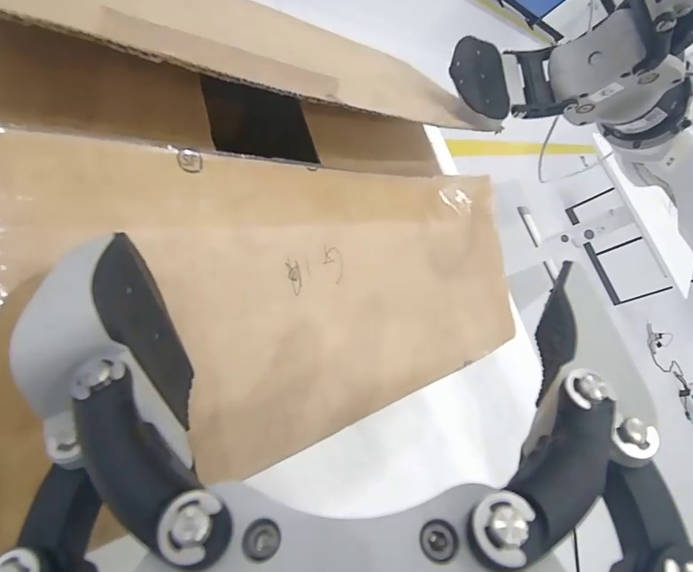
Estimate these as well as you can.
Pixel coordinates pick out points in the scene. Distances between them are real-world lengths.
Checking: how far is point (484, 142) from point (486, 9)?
162 cm.

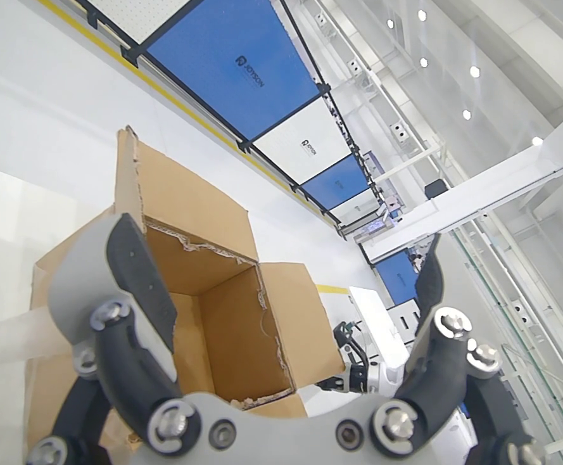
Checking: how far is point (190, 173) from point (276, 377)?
36 cm.

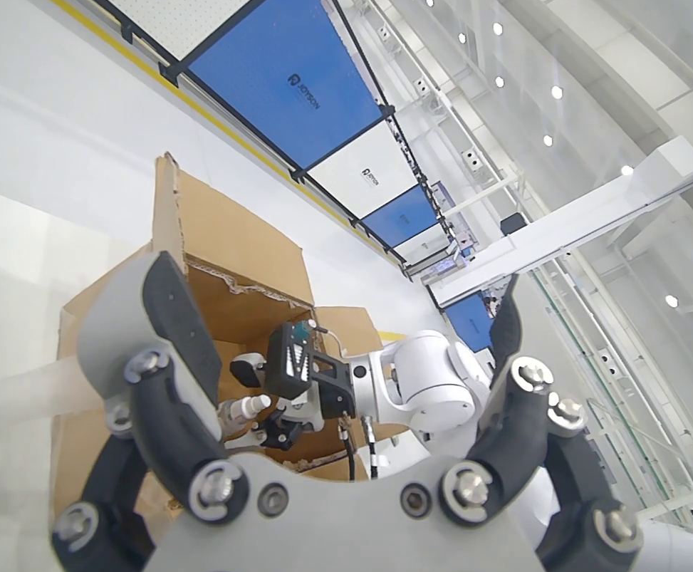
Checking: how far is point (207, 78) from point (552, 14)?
574 cm.

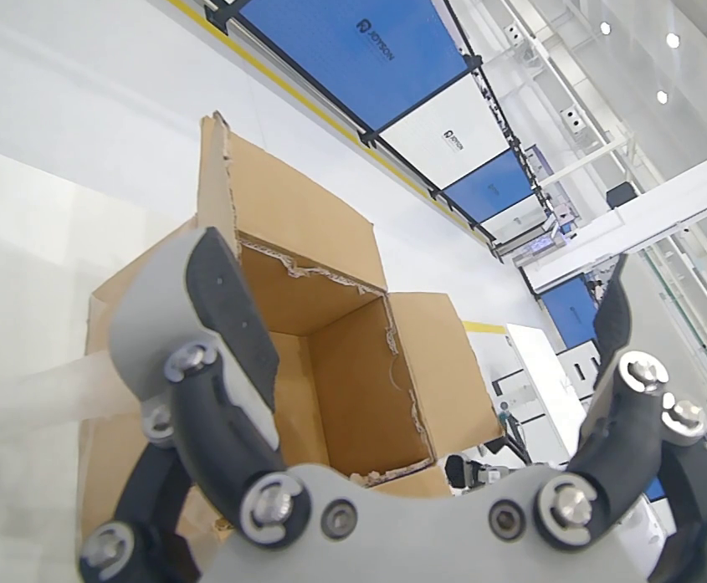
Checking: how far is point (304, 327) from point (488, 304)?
382 cm.

